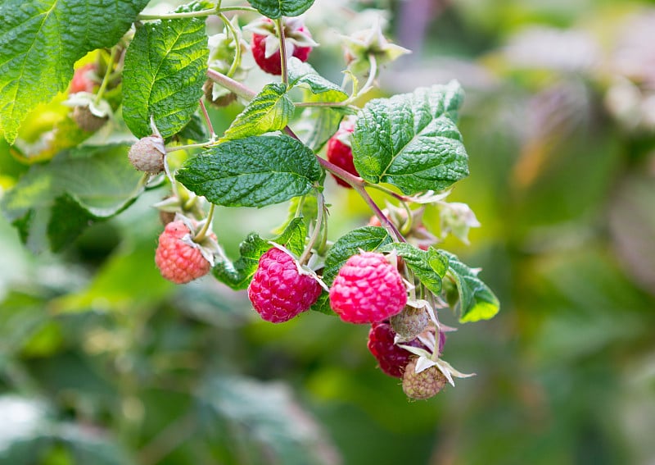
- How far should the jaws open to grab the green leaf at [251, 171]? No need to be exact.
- Around 2 cm across.
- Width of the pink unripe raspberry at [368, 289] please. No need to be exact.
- Looks like 2 cm.
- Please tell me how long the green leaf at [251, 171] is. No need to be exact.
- I make the green leaf at [251, 171] about 4 cm.
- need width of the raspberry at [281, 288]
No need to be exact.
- I'd put it at 2 cm.
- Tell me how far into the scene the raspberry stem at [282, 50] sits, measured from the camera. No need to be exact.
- Estimated at 30 cm.
